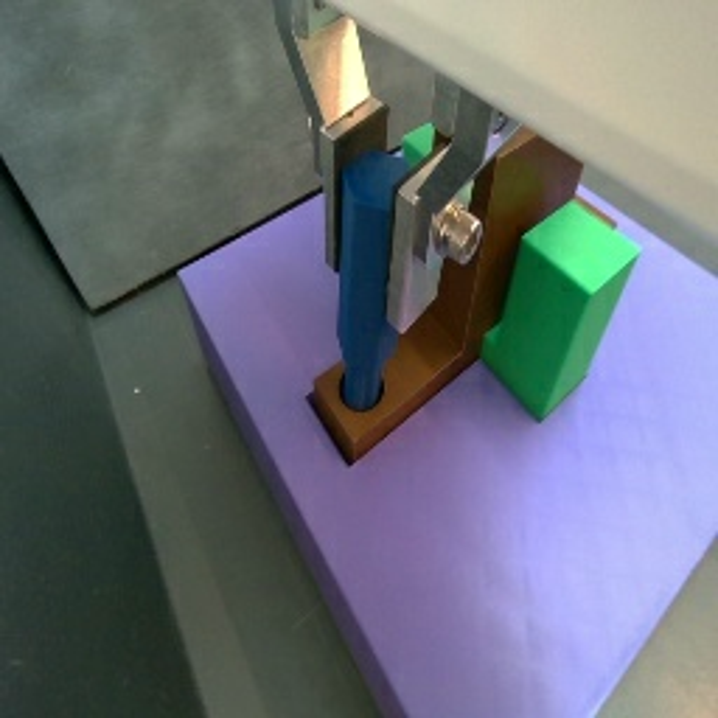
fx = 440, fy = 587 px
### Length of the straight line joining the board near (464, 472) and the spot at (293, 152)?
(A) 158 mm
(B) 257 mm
(B) 257 mm

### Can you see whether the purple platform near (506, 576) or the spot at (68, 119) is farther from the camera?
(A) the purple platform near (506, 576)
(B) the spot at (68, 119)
(B) the spot at (68, 119)

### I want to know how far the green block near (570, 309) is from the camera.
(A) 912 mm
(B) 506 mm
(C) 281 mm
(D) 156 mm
(D) 156 mm

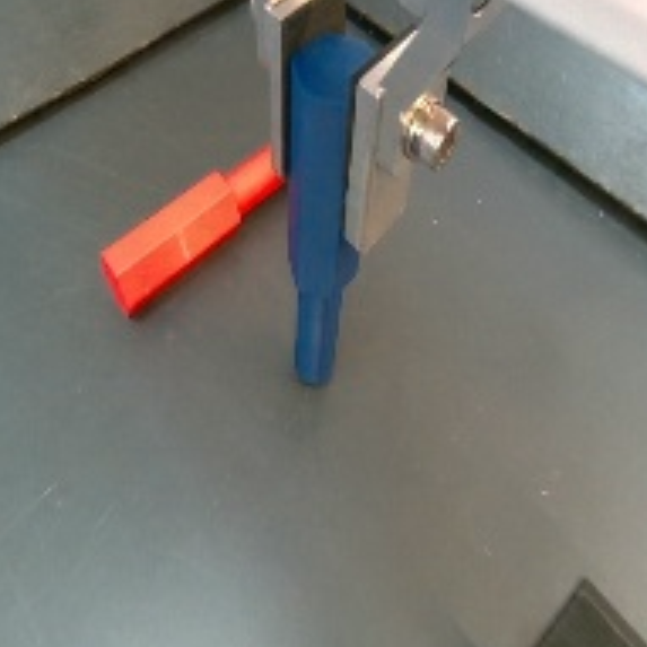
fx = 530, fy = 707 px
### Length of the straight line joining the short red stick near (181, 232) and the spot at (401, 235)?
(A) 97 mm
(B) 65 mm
(A) 97 mm

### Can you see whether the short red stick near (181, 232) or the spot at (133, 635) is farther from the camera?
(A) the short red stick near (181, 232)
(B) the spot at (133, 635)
(A) the short red stick near (181, 232)

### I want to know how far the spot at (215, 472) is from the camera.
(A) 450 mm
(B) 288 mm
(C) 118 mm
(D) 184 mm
(D) 184 mm

